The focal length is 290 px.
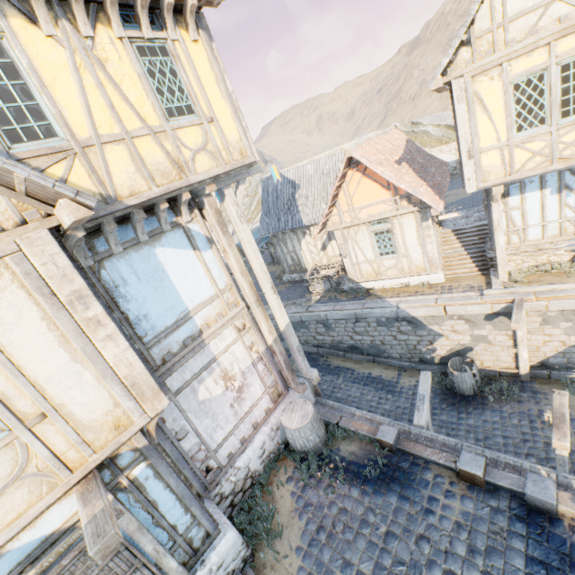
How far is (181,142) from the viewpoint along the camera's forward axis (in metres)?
5.44

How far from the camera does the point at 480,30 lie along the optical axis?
22.6 ft

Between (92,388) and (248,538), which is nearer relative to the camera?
(92,388)

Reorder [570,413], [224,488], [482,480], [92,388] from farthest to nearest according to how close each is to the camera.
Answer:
[570,413] > [224,488] > [482,480] > [92,388]

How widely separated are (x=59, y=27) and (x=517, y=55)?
9.27 m

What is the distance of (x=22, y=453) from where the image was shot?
3.47 meters

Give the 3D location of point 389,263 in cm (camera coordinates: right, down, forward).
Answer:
(461, -108, 1298)

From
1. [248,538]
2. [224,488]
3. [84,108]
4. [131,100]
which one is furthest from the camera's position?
[224,488]

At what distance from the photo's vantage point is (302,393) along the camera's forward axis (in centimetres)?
813

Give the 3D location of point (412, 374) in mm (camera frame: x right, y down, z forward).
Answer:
(5459, 3777, 12523)

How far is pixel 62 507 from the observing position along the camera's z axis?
12.8 feet

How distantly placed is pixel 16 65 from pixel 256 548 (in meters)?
9.13

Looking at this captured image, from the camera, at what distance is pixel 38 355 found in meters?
3.54

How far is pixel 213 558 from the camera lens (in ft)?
17.2

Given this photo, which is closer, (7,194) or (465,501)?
(7,194)

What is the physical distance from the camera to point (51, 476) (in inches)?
144

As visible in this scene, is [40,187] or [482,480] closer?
[40,187]

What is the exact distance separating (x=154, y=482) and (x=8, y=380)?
272 cm

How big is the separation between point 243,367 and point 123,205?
4.44 metres

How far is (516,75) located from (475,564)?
1022cm

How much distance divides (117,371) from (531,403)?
12398 millimetres

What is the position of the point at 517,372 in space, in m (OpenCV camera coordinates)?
(8.55, 3.15, 10.66)

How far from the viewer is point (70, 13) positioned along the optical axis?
4.22m
